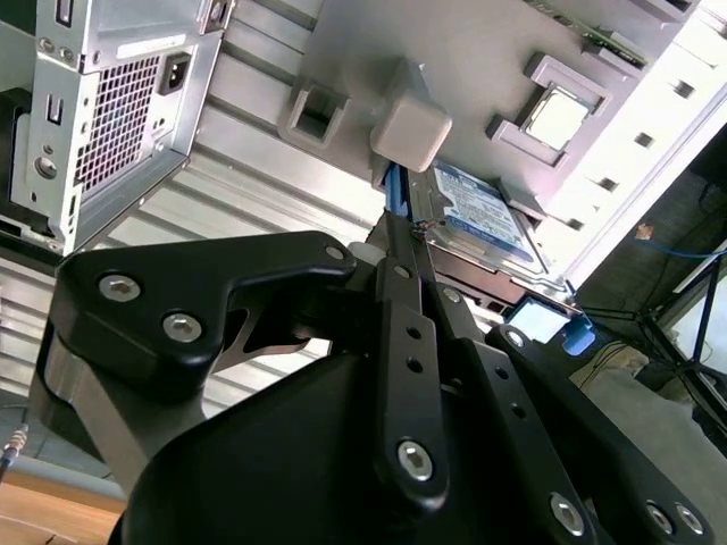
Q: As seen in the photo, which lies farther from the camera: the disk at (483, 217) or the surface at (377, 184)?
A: Probably the surface at (377, 184).
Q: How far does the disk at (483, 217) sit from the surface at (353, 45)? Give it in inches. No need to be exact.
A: I get 6 in.
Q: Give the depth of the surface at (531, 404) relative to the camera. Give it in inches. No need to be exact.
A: That's 3 in.
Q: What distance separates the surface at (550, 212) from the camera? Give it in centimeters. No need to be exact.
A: 37 cm.
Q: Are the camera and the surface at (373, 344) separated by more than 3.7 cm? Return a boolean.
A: True
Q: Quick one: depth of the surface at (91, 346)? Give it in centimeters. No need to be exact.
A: Around 7 cm.
